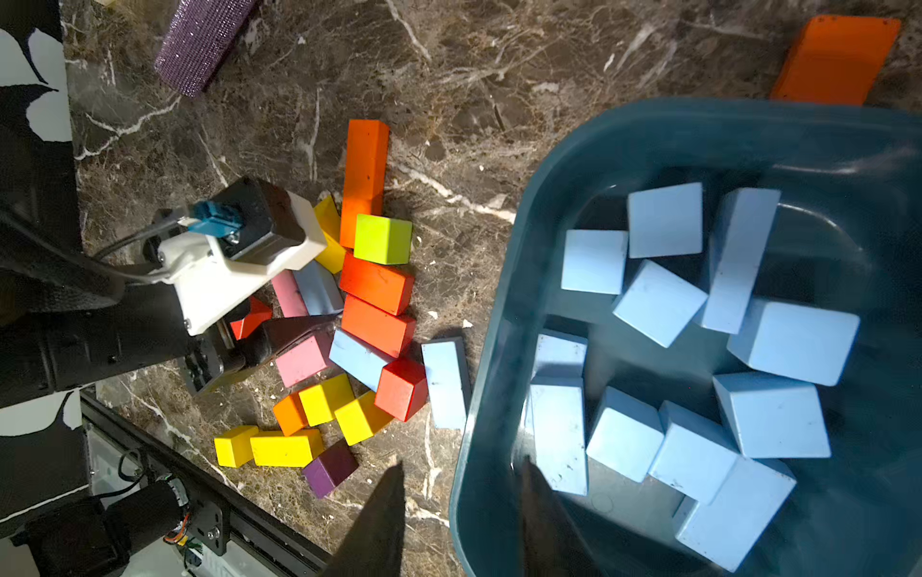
Input: How far ahead of the fingertips, along the approach axis, is the tray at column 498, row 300?
Output: 0.077m
Input: Up or down, and how much, to bring the fingers in line with the tray in the wrist camera picture?
Output: up: 0.016m
Input: How far is the blue building blocks in front of your fingers, counting only the direction they point?
Output: 0.091m
